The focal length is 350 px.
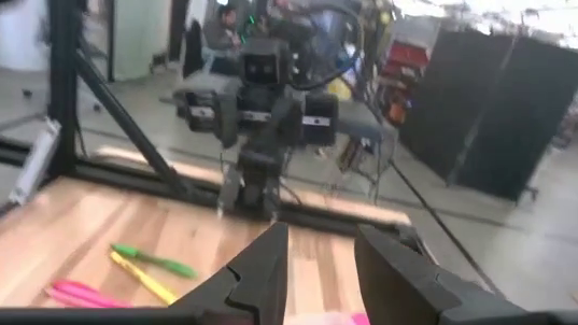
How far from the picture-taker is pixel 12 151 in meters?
0.666

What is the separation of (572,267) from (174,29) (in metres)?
5.145

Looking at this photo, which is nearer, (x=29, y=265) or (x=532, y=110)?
(x=29, y=265)

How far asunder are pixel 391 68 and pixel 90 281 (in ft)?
15.209

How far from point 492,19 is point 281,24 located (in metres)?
4.653

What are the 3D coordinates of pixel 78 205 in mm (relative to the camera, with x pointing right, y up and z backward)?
(-359, -72, -590)

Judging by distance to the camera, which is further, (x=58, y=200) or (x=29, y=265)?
(x=58, y=200)

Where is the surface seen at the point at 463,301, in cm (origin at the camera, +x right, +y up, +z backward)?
(3.0, -2.4, -6.0)

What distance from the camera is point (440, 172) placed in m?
3.944

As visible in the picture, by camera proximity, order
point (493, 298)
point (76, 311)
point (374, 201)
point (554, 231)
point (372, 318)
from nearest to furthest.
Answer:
point (76, 311), point (493, 298), point (372, 318), point (374, 201), point (554, 231)

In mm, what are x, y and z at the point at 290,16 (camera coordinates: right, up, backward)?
(1, 183, -447)

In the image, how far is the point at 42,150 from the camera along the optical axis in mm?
599

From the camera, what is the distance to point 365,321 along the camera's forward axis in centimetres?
46.7

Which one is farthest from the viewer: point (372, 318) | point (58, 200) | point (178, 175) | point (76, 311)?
point (178, 175)

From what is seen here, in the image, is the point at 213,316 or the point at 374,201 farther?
the point at 374,201

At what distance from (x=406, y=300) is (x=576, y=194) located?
6.294 metres

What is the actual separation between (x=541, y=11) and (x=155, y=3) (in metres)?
4.565

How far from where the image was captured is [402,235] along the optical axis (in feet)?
2.463

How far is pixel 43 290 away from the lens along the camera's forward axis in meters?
0.415

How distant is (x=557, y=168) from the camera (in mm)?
5158

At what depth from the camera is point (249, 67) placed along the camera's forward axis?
40.8cm

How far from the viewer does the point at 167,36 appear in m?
4.821

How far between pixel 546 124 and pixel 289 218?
12.634 ft
